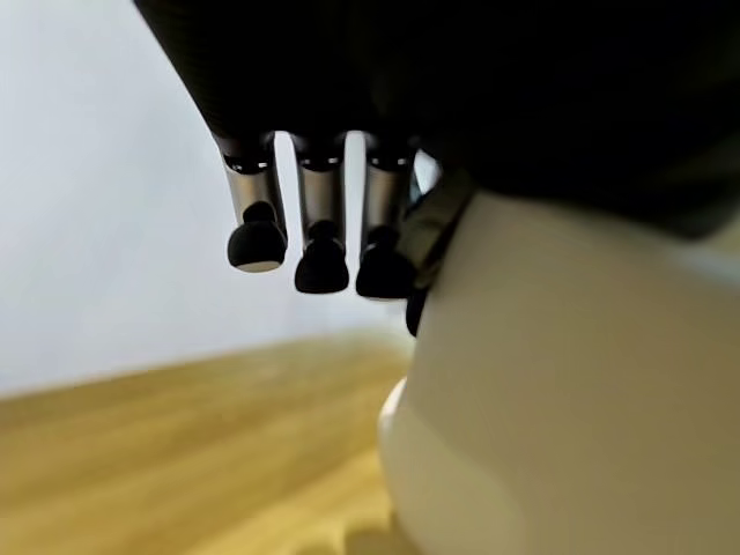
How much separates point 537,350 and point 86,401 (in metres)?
0.126

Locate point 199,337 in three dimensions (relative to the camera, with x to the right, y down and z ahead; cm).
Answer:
(-6.7, 1.4, 13.5)

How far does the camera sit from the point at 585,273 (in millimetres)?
58

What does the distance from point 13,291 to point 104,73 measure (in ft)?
0.306

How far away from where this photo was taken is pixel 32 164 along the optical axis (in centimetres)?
11.4

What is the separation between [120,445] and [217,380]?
34mm

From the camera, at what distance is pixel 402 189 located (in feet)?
0.278

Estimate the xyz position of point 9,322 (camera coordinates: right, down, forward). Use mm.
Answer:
(-103, 7, 99)

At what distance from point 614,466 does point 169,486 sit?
12.3 centimetres

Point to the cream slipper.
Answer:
(579, 393)

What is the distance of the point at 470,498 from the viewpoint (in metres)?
0.092

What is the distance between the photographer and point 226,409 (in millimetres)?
133

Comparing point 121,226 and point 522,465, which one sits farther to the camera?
point 121,226

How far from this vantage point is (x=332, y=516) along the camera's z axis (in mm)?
166

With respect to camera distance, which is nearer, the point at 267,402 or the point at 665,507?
the point at 665,507

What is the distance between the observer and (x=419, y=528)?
0.105 metres

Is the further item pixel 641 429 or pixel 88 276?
pixel 88 276

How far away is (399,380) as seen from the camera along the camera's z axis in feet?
0.624
